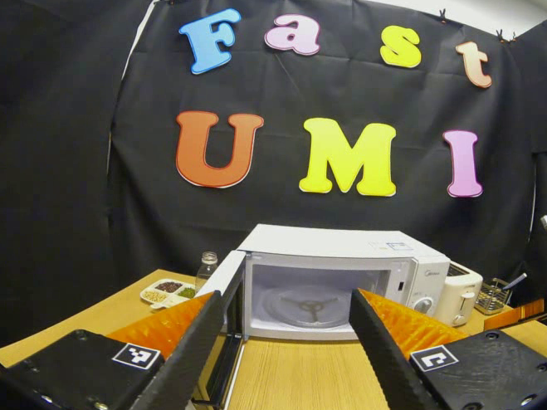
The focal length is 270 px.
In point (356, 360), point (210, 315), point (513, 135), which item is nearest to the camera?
point (210, 315)

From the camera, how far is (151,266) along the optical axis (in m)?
0.922

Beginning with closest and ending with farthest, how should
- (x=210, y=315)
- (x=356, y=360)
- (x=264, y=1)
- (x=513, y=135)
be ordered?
(x=210, y=315) < (x=356, y=360) < (x=513, y=135) < (x=264, y=1)

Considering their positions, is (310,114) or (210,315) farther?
(310,114)

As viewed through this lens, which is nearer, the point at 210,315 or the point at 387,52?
the point at 210,315

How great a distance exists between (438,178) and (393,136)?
0.251m

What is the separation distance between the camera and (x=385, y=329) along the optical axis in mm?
100

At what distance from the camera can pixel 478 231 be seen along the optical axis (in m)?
0.842

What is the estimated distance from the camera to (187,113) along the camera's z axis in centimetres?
88.9

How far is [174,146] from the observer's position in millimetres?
893

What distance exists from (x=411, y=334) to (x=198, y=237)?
0.889m

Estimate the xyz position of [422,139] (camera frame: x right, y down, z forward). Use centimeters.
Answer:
(56.3, -27.5, 86.4)

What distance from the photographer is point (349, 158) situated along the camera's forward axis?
89.9 cm

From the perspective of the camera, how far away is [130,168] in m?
0.864

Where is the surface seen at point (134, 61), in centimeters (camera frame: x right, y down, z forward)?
(-59.8, -64.8, 83.1)

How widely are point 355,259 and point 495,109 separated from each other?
1060 millimetres

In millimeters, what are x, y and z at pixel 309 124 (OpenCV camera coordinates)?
(127, -327, 910)

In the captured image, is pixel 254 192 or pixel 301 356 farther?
pixel 254 192

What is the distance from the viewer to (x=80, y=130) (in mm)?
689

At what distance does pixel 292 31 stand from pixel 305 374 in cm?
128.0

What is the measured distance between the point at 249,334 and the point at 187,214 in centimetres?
54.5

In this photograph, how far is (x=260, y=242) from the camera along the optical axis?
535 mm

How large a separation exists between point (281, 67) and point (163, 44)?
530mm
